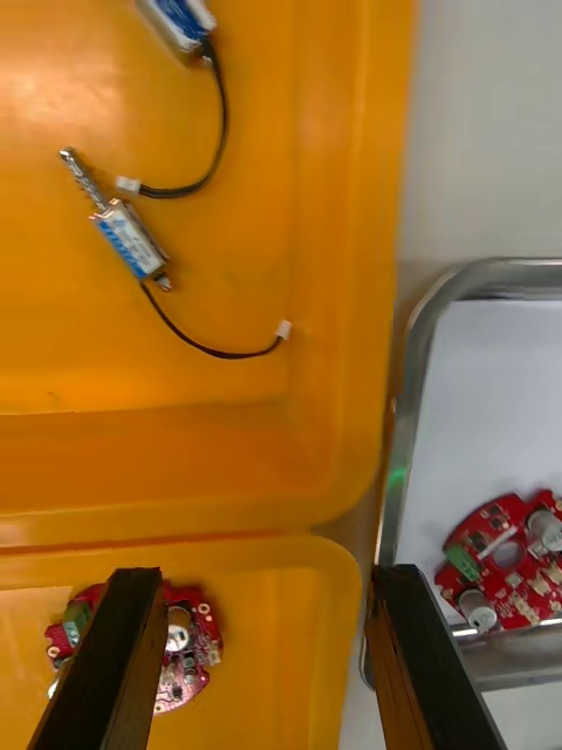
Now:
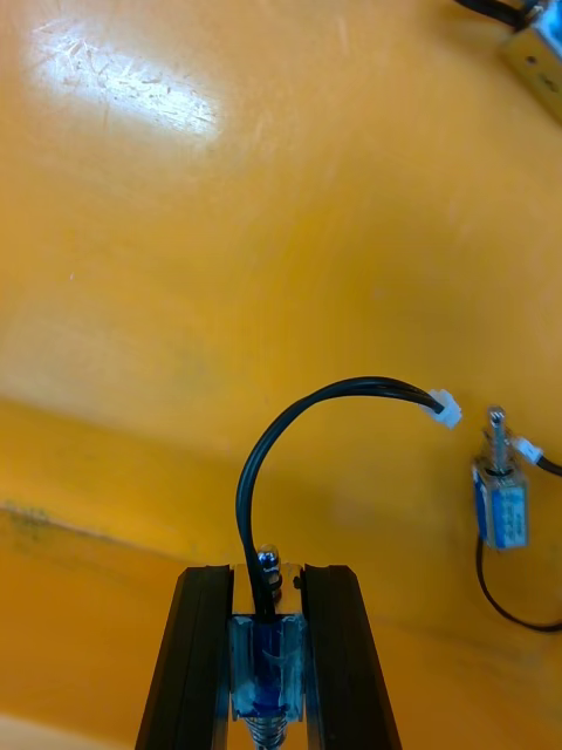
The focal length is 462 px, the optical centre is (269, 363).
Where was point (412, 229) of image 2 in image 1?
out of view
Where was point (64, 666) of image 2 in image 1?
out of view
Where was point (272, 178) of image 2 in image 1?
out of view
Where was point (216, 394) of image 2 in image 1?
out of view
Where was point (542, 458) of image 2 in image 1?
[142, 187]
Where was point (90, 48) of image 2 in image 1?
out of view
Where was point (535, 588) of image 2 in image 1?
[240, 326]
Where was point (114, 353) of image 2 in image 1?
out of view
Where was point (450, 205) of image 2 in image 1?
out of view
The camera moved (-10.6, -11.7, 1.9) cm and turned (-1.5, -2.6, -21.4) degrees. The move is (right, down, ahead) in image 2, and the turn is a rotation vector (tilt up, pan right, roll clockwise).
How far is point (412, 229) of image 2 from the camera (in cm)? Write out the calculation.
Match in image 1: out of view, so can't triangulate
Estimated depth ≈ 13.6 cm
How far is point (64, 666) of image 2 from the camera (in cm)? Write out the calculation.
Match in image 1: out of view, so can't triangulate
Estimated depth ≈ 14.4 cm
